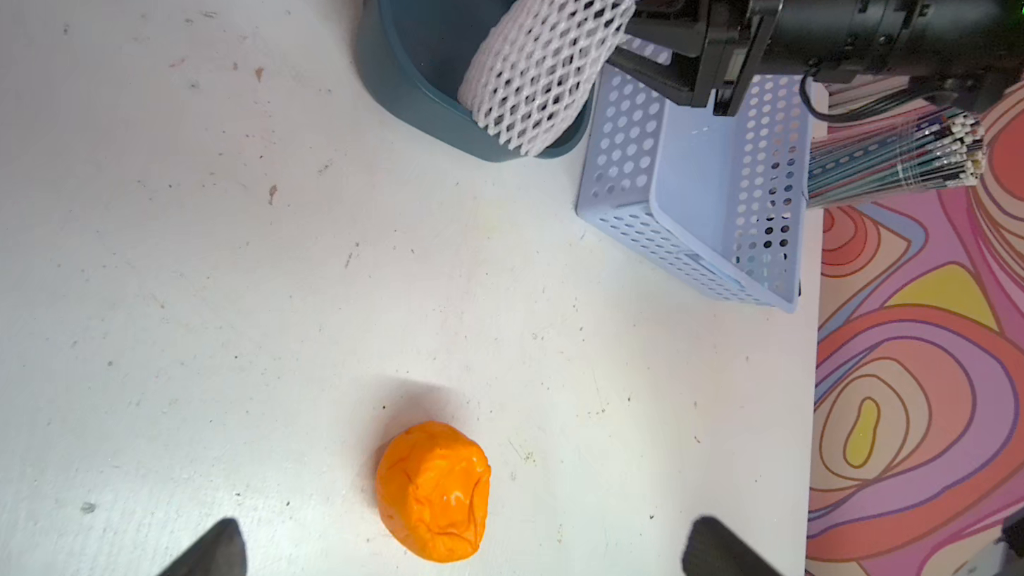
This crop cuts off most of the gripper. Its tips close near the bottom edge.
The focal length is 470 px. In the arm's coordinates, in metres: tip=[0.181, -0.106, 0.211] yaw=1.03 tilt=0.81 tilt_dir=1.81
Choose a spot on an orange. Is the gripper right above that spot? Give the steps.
Orange: pixel (432, 481)
Where the gripper would land: (246, 401)
Gap right in the picture ≈ 0.085 m
Gap up in the picture ≈ -0.043 m
Picture right, in the arm's axes = (cos(yaw), sin(yaw)) = (cos(1.03), sin(1.03)) = (0.515, 0.857)
Picture up, in the arm's axes = (-sin(yaw), cos(yaw)) = (-0.857, 0.515)
Move = gap right * picture right + gap up * picture up = 0.085 * (0.515, 0.857) + (-0.043) * (-0.857, 0.515) = (0.081, 0.051) m
Goal = tip + move = (0.181, -0.106) + (0.081, 0.051) = (0.262, -0.055) m
Distance to move = sqrt(0.081^2 + 0.051^2) = 0.096 m
Lined up (within 0.02 m)? 0.096 >= 0.02, so no
